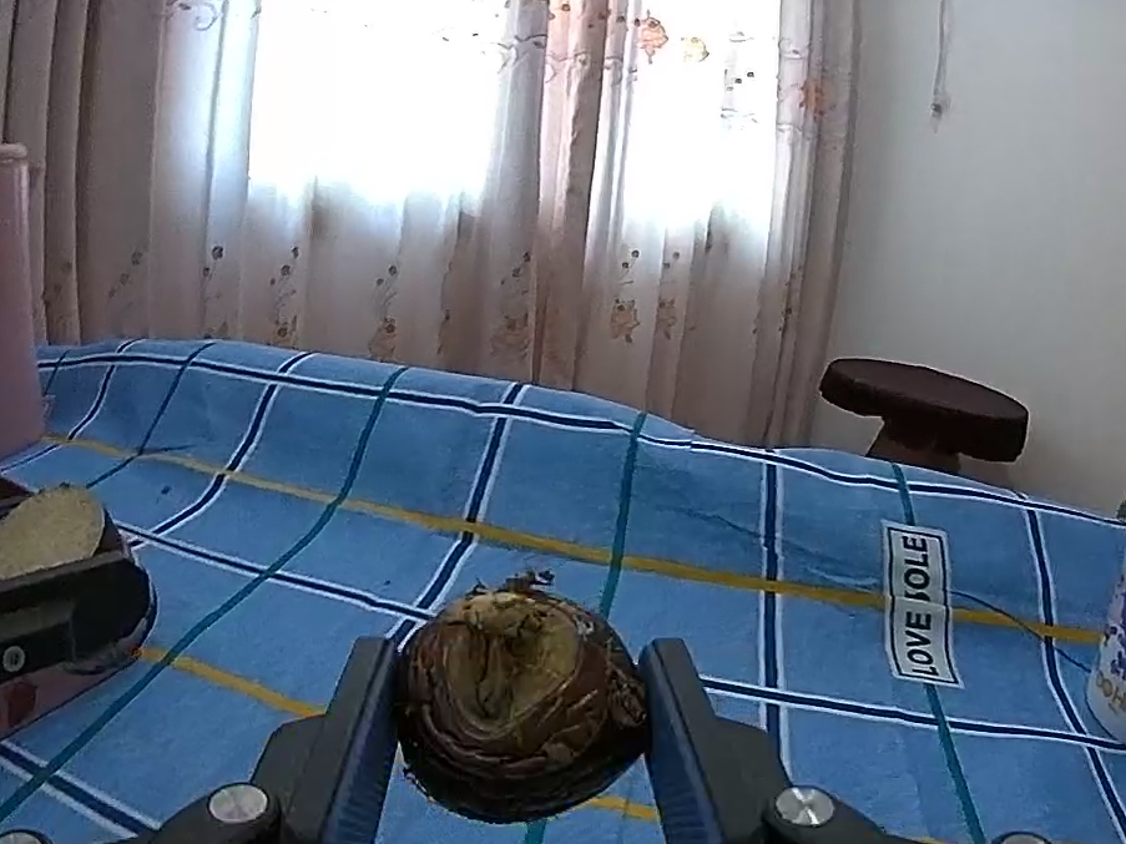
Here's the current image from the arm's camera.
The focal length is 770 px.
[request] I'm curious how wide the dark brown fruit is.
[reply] That'd be about 36 mm.
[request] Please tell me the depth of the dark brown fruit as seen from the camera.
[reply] Depth: 103 mm.
